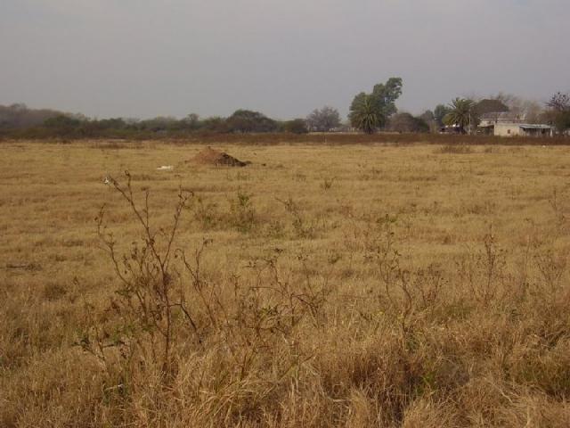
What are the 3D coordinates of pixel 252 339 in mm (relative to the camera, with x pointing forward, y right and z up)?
(3254, -207, -796)

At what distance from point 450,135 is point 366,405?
61704 millimetres

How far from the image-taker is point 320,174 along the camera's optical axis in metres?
19.9

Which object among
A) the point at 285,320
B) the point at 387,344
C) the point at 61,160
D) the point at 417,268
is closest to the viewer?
the point at 387,344

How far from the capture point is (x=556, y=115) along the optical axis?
6825cm

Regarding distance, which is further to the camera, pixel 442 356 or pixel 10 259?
pixel 10 259

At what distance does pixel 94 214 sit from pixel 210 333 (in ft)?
26.6

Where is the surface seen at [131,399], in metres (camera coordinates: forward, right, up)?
(2.82, -0.85, -1.02)

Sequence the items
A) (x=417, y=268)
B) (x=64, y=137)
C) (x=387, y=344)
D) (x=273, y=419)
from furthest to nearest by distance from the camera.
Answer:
1. (x=64, y=137)
2. (x=417, y=268)
3. (x=387, y=344)
4. (x=273, y=419)

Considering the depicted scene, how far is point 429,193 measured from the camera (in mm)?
14766

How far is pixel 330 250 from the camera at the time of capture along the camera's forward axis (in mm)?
7633

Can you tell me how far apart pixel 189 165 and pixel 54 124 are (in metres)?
63.4

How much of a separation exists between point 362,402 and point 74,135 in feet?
221

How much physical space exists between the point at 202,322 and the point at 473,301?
2294 mm

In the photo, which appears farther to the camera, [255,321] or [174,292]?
[174,292]

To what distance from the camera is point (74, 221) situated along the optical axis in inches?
410

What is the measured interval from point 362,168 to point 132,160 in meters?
11.8

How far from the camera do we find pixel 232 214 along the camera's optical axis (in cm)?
1051

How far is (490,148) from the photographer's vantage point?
127 feet

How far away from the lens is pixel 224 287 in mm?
4984

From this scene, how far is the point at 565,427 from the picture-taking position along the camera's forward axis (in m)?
2.55

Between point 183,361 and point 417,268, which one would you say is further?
point 417,268

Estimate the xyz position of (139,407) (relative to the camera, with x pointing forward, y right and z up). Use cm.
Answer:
(261, -74, -99)
